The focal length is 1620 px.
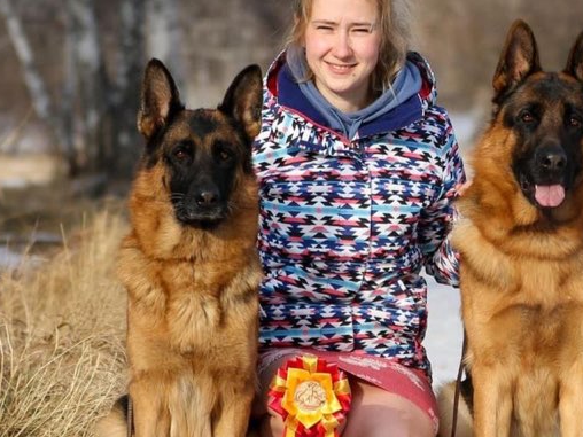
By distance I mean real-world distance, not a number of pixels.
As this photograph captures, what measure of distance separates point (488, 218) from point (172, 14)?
43.4ft

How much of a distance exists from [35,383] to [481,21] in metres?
28.7

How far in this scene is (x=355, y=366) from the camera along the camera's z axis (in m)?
5.22

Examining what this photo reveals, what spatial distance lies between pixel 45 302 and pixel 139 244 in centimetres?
224

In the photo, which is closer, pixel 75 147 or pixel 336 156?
pixel 336 156

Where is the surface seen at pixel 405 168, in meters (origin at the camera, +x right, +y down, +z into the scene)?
(0.38, -0.17, 5.37)

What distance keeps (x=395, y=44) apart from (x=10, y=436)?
1.81 meters

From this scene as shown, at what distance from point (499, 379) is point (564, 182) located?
64 centimetres

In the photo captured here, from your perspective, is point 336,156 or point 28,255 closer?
point 336,156

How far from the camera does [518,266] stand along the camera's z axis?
4.95 m

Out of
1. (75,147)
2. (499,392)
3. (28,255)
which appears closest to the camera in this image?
(499,392)

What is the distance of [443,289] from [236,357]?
27.0 feet

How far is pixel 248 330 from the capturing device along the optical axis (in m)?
4.77

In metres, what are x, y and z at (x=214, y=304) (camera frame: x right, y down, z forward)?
(-0.22, 0.25, 4.75)

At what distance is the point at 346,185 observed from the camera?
5.31 meters

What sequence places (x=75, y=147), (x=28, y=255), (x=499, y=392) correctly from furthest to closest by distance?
(x=75, y=147) → (x=28, y=255) → (x=499, y=392)

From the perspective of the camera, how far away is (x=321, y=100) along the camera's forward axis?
5353 mm

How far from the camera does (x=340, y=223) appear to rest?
17.4 feet

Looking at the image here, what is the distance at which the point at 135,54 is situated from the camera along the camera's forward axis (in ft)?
57.6

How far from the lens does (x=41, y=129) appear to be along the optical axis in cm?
3157

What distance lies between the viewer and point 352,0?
17.2 ft

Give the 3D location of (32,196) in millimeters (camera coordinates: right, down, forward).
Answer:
(-2469, -214, 15835)
